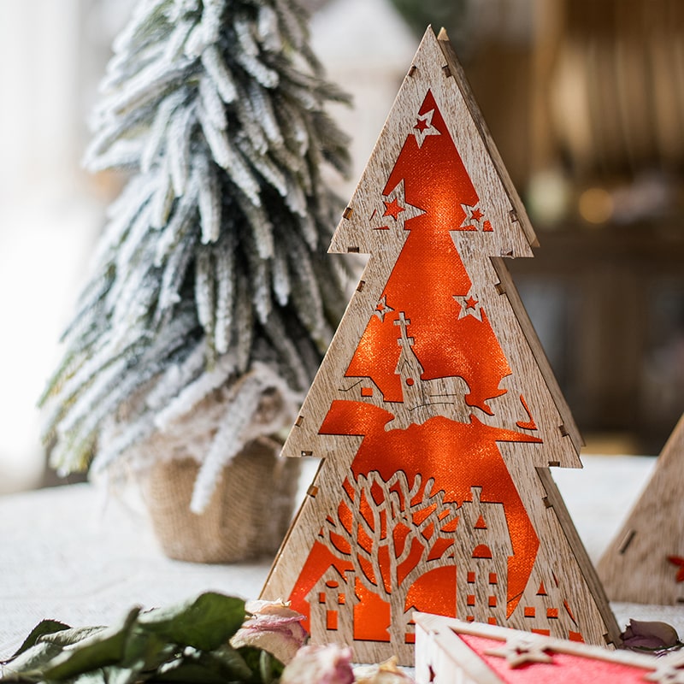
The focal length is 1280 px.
how far away is the green leaf at (197, 621) from the camera in this shot
Reply in plain English.

That's 52.0 centimetres.

How much distance separates the camera from the wooden ornament on edge at (437, 403)? Reply in plain English.

Maybe 61.4 centimetres.

Depth order question: does the burlap pot cover at (228, 509) come after the dried flower petal at (272, 629) going away from the camera? Return a boolean.

true

Say whether the small star cutout at (521, 651) is located less than 100 centimetres from the camera that shot this. Return a boolean.

true

